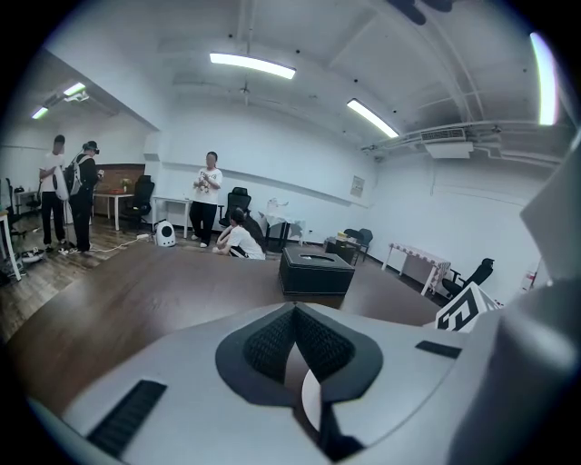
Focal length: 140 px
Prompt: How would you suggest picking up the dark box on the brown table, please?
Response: Grip it gently by opposite sides.

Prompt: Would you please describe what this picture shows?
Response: A wide-angle view past a grey gripper shows a dark box on a brown table, with several people, chairs and tables in a white-walled room beyond.

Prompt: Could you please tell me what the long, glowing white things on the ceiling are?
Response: Ceiling lights

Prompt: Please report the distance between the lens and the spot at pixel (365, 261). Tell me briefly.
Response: It's roughly 3.6 meters from the lens.

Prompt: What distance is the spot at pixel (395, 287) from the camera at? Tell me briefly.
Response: It's about 0.6 meters away.

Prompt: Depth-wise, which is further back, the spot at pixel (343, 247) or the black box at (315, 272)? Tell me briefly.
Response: Probably the spot at pixel (343, 247).

